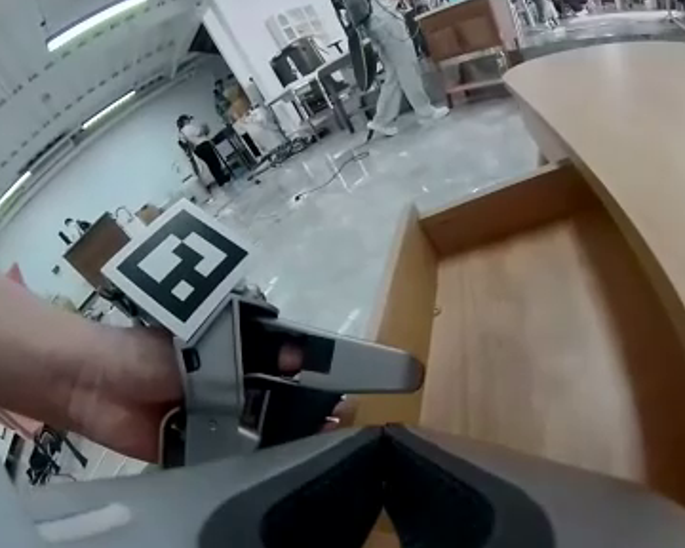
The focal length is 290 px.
How far back from the lens is the empty drawer at [537, 330] in m? Answer in JSON.
Answer: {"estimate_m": 0.22}
Pixel [370, 185] and pixel [153, 206]: how much farther off is the second one in m? Answer in JSON.
Answer: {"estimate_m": 3.83}
Looking at this photo, is pixel [430, 324] or pixel [255, 195] farther from where the picture was taken? Answer in JSON.
Answer: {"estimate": "pixel [255, 195]"}
At what distance from the camera does pixel [217, 170] appear in m? Answer in JSON.
Answer: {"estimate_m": 5.16}
Checking: how far is pixel [227, 139] from my camera right now in m? Answer in JSON.
Answer: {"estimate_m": 4.99}
Need depth of pixel [322, 295] from the camera. Answer in m. Answer in JSON.
Answer: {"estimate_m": 1.05}
Pixel [430, 324] to the empty drawer at [537, 330], how far in m? Answer in JSON.
Answer: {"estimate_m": 0.11}
What's the 3D distance pixel [322, 295] to pixel [217, 170] in m? Answer in JSON.
Answer: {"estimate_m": 5.13}
